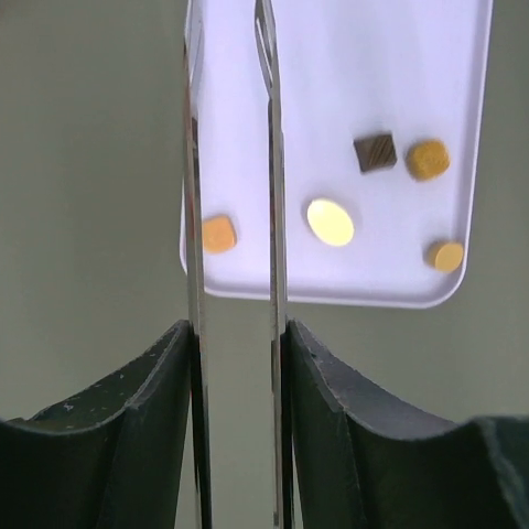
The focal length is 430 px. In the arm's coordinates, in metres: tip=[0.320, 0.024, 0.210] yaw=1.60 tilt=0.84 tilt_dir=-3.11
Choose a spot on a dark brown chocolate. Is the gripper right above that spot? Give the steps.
Dark brown chocolate: at (376, 153)
Where the gripper would land: (241, 286)
Error right in the image ≈ 0.101 m
Error up in the image ≈ 0.102 m
Image right, in the arm's axes = (cos(yaw), sin(yaw)) = (cos(1.60), sin(1.60)) = (-0.029, 1.000)
Image up, in the arm's axes = (-sin(yaw), cos(yaw)) = (-1.000, -0.029)
Move = error right × image right + error up × image up = 0.101 × (-0.029, 1.000) + 0.102 × (-1.000, -0.029) = (-0.105, 0.098) m
Goal = tip + move = (0.320, 0.024) + (-0.105, 0.098) = (0.215, 0.122) m
Length of the move = √((-0.105)² + 0.098²) = 0.144 m
Lined up (within 0.02 m)? 0.144 ≥ 0.02, so no
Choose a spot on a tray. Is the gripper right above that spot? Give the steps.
Tray: at (368, 66)
Where the gripper would land: (241, 286)
Error right in the image ≈ 0.097 m
Error up in the image ≈ 0.171 m
Image right, in the arm's axes = (cos(yaw), sin(yaw)) = (cos(1.60), sin(1.60)) = (-0.029, 1.000)
Image up, in the arm's axes = (-sin(yaw), cos(yaw)) = (-1.000, -0.029)
Move = error right × image right + error up × image up = 0.097 × (-0.029, 1.000) + 0.171 × (-1.000, -0.029) = (-0.174, 0.092) m
Goal = tip + move = (0.320, 0.024) + (-0.174, 0.092) = (0.146, 0.116) m
Length of the move = √((-0.174)² + 0.092²) = 0.197 m
Lined up (within 0.02 m)? 0.197 ≥ 0.02, so no
